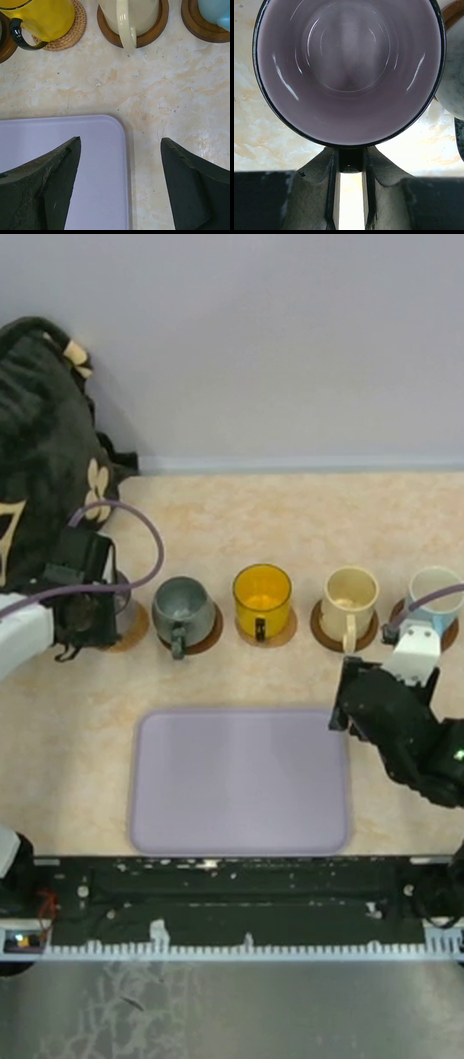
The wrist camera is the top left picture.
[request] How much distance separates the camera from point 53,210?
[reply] The camera is 0.094 m from point 53,210.
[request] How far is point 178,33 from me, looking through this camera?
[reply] Maybe 0.272 m.
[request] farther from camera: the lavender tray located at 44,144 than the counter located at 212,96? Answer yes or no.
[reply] yes
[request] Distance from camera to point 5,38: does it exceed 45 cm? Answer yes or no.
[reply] no
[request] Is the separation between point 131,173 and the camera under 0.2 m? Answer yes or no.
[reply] no
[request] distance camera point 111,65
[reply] It's 0.290 m away.
